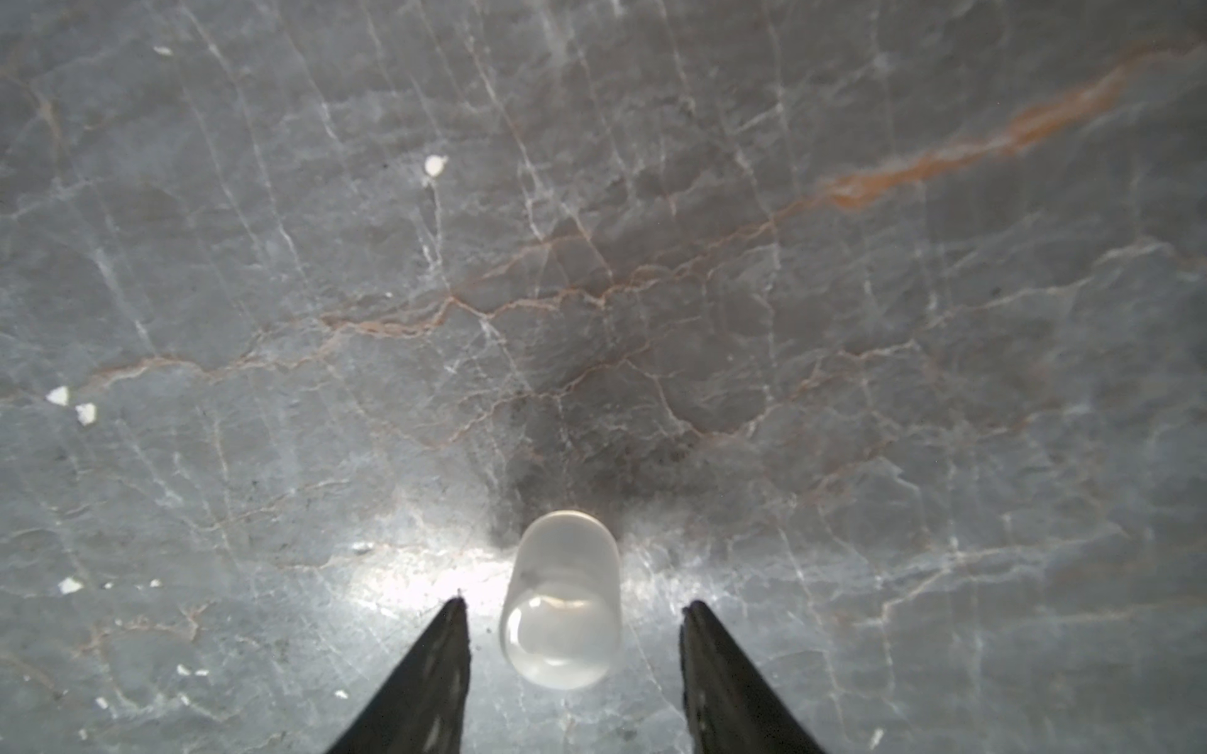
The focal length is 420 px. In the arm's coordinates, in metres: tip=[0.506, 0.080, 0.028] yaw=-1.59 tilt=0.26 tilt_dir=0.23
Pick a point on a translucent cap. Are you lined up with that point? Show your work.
Translucent cap: at (564, 567)
Going straight down, the gripper lands at: (572, 618)
Offset right in the picture ~ -0.001 m
Offset up in the picture ~ 0.016 m
Picture right, in the arm's axes = (cos(yaw), sin(yaw)) = (cos(-1.59), sin(-1.59)) = (-0.019, -1.000)
Picture up, in the arm's axes = (-sin(yaw), cos(yaw)) = (1.000, -0.019)
Move = offset right * picture right + offset up * picture up = -0.001 * (-0.019, -1.000) + 0.016 * (1.000, -0.019) = (0.016, 0.001) m
Target = tip + move = (0.506, 0.080) + (0.016, 0.001) = (0.522, 0.081) m
Distance to move = sqrt(0.016**2 + 0.001**2) = 0.016 m
Lined up (within 0.02 m)? 0.016 < 0.02, so yes
